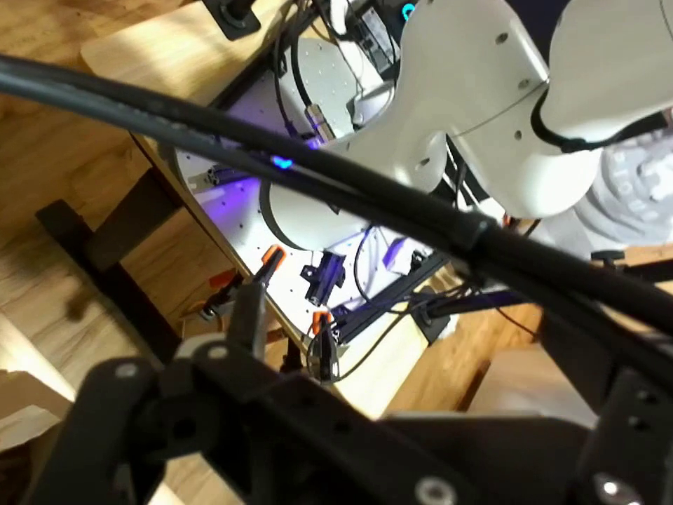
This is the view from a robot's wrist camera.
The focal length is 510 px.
Between point (626, 165) and point (118, 397), the nearer to the camera turns out to be point (118, 397).
The depth of point (83, 137) is 1.4 meters.
The vector from point (626, 165) to point (118, 397) has a length of 1.6 meters.
In this image, the depth of point (48, 253) is roughly 1.3 meters.
Comparing how far point (577, 225) and point (420, 437) are from the camera, the farther is point (577, 225).
The distance separating point (83, 137) and point (420, 437) is roughly 1.6 meters.
